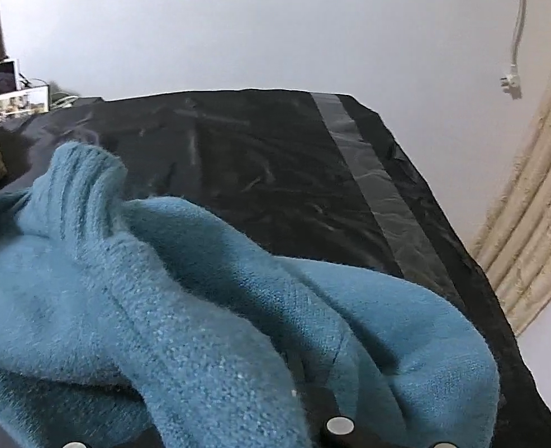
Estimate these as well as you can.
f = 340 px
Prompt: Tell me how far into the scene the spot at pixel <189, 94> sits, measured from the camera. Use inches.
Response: 22.1

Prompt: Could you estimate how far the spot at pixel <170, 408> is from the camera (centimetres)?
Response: 6.7

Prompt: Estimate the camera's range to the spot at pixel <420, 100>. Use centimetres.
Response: 91.5

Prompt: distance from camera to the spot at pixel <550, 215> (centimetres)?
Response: 77.4

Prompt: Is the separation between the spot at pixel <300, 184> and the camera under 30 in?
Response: yes

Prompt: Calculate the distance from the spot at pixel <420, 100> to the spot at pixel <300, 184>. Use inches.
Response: 29.8

